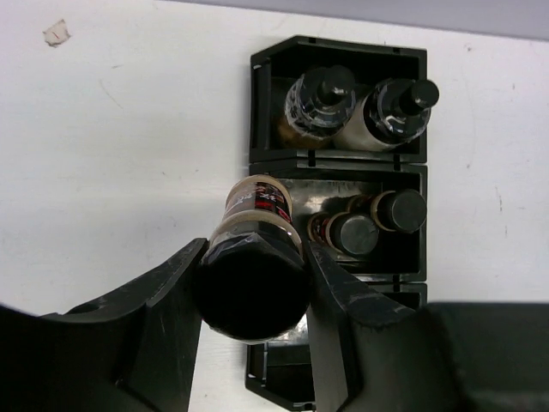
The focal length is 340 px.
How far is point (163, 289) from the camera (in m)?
0.089
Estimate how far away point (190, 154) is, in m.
0.385
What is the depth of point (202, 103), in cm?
38.8
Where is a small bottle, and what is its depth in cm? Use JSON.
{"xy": [393, 115], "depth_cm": 29.8}
